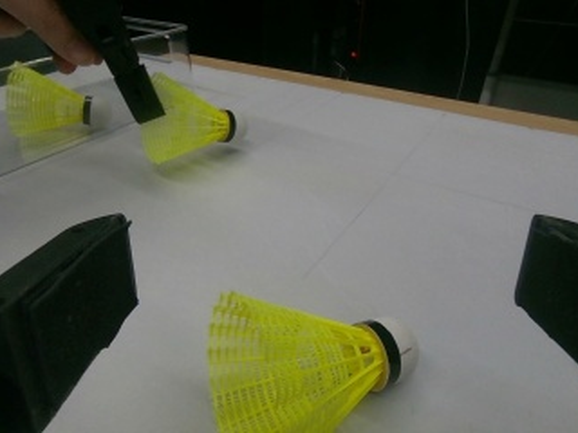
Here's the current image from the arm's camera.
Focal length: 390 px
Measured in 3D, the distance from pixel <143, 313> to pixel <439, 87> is 155.8 centimetres.
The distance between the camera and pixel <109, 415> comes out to 15.7 centimetres.
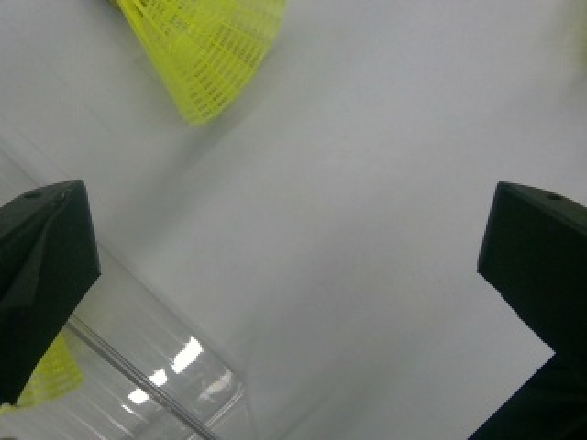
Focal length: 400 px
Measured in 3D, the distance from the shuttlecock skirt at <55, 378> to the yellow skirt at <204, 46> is 16.7 centimetres.
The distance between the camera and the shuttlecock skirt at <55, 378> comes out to 17.1 centimetres.
